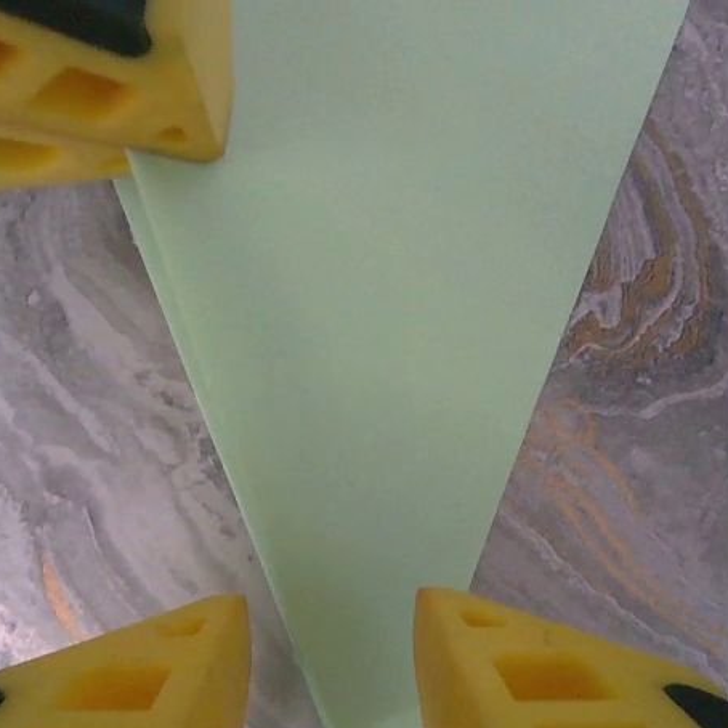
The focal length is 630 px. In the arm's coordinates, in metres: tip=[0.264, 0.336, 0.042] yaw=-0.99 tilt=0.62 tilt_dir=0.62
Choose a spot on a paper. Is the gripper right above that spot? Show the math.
Paper: at (406, 321)
Spot straight below the gripper: (337, 597)
Gap right in the image ~ 0.015 m
Gap up in the image ~ 0.051 m
Image right, in the arm's axes = (cos(yaw), sin(yaw)) = (cos(-0.99), sin(-0.99)) = (0.549, -0.836)
Image up, in the arm's axes = (-sin(yaw), cos(yaw)) = (0.836, 0.549)
Move = gap right * image right + gap up * image up = 0.015 * (0.549, -0.836) + 0.051 * (0.836, 0.549) = (0.051, 0.015) m
New position = tip + move = (0.264, 0.336) + (0.051, 0.015) = (0.315, 0.351) m
Length of the move = sqrt(0.051**2 + 0.015**2) = 0.053 m
Lined up (within 0.02 m)? 0.053 >= 0.02, so no
